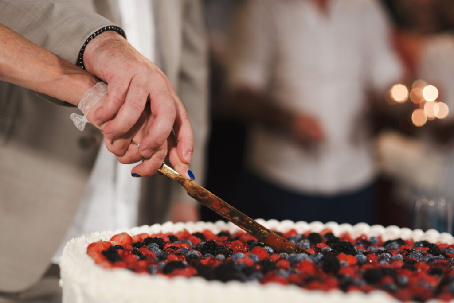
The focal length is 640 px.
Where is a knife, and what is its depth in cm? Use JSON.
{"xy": [233, 214], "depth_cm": 79.4}
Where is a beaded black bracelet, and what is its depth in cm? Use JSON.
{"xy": [93, 36], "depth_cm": 84.7}
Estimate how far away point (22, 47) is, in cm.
81.7
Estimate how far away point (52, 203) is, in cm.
106.5
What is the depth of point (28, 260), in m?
1.028
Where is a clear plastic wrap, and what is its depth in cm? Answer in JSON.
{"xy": [88, 103], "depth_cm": 81.3}
